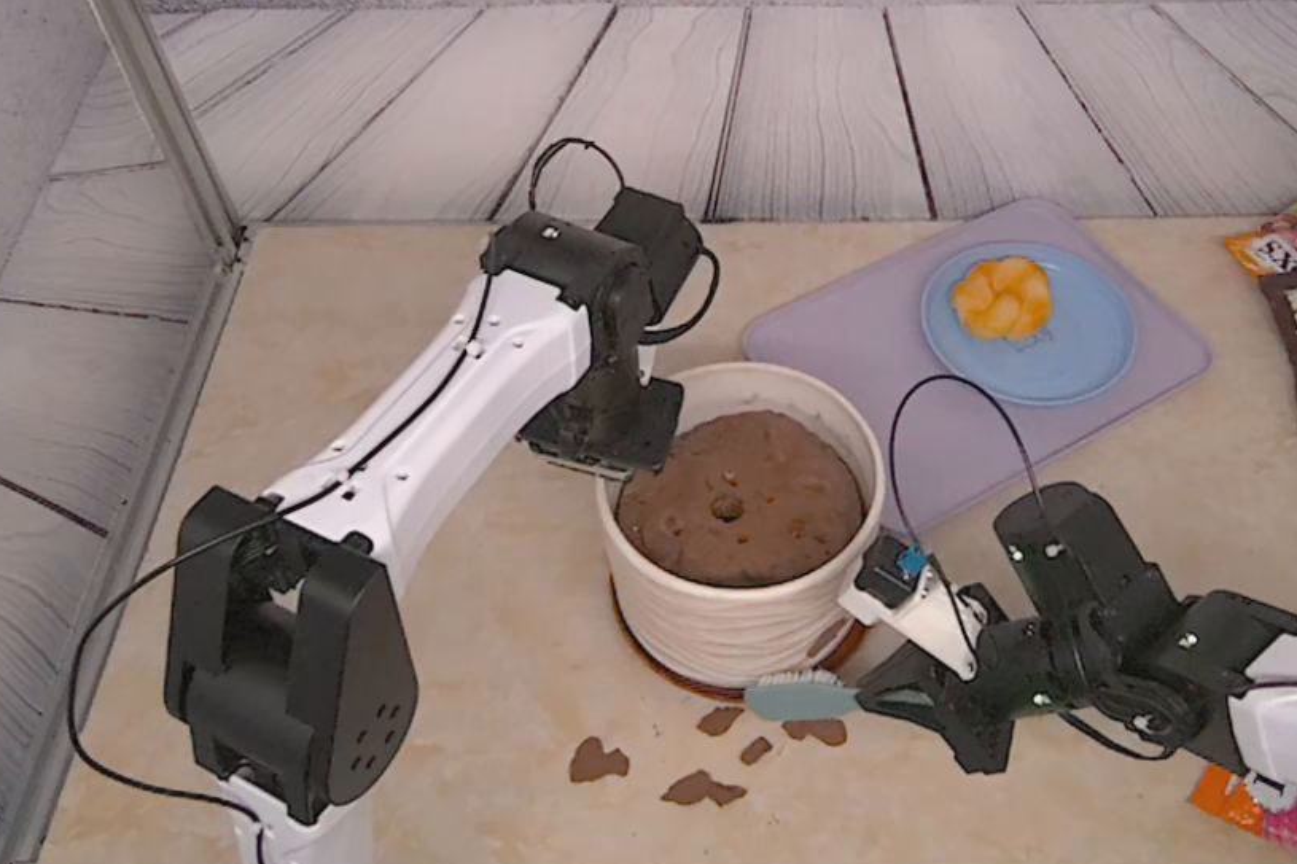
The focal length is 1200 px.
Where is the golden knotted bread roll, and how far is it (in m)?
(1003, 299), 1.123 m
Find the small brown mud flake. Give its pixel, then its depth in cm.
(696, 785), 87.3 cm
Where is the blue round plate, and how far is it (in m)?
(1086, 347), 1.126 m
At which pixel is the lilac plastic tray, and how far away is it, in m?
(1160, 352), 1.119 m
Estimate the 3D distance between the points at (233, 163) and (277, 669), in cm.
81.3
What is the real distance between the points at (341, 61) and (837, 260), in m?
0.514
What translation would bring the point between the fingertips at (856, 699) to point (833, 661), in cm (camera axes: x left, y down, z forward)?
0.7, 0.5, 10.4
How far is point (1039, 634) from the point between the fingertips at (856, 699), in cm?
14.5
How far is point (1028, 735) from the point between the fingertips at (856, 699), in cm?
17.8
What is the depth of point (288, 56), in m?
1.119
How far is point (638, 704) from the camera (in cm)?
90.9
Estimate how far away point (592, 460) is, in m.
0.777
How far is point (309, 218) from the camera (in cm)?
126.6
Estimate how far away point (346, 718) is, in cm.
49.6
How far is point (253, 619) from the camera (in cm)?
53.9
